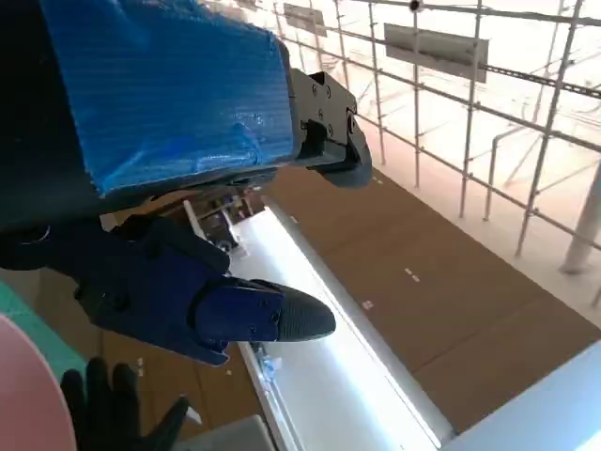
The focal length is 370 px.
What's the range from the camera to point x=284, y=277, in feet? Return JSON.
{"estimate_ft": 9.6}

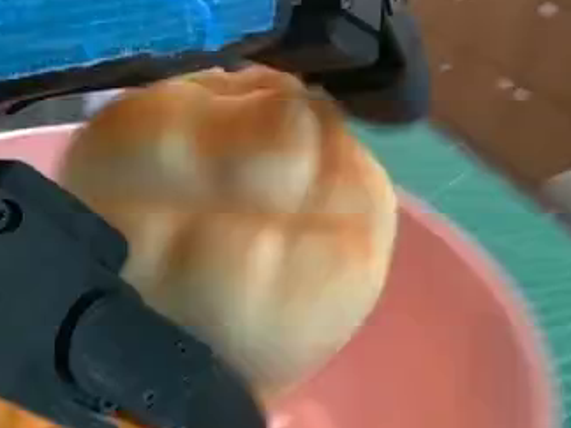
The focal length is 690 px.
What's the range from the camera to point x=526, y=85, in feet? Return JSON.
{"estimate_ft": 6.8}

